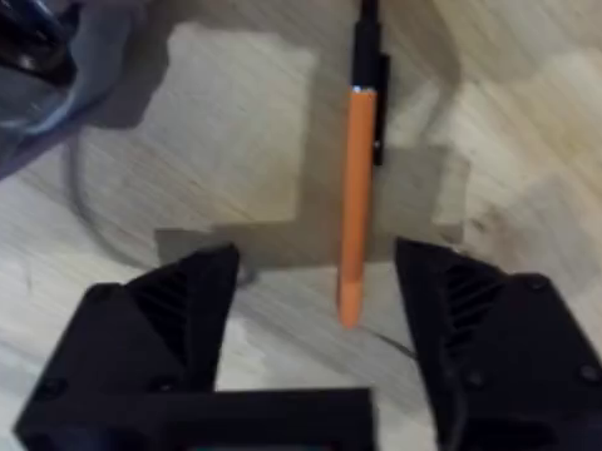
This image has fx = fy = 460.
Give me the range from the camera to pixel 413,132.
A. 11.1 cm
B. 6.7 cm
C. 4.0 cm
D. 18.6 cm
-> D
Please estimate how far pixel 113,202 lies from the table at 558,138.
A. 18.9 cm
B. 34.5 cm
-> A
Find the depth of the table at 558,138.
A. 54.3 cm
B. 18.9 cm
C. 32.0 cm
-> B
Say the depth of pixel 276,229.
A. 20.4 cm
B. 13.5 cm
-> A
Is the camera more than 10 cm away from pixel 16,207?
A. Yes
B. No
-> A
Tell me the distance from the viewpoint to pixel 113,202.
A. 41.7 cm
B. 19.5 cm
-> B
